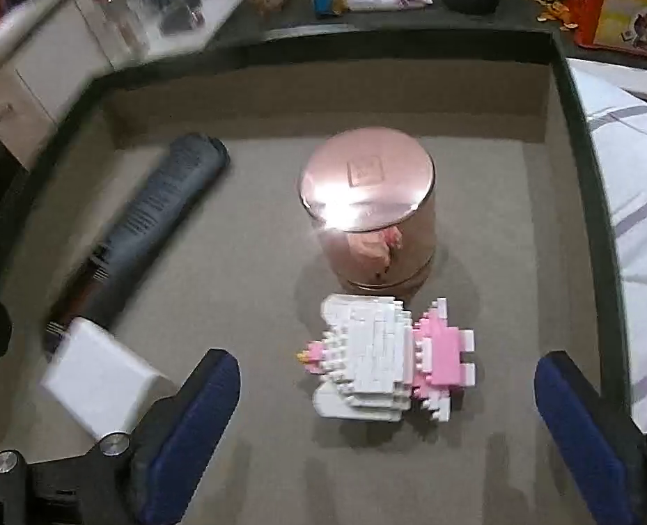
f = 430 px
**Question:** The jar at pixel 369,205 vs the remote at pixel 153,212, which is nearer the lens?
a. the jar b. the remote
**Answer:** a

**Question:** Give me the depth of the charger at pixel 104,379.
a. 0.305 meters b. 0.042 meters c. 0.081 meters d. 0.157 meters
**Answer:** d

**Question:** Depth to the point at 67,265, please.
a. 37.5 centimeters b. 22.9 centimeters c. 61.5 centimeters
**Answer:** b

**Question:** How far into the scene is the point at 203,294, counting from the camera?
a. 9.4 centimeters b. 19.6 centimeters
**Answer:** b

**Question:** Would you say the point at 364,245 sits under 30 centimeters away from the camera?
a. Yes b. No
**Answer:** a

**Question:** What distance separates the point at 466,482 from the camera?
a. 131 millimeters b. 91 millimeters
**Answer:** a

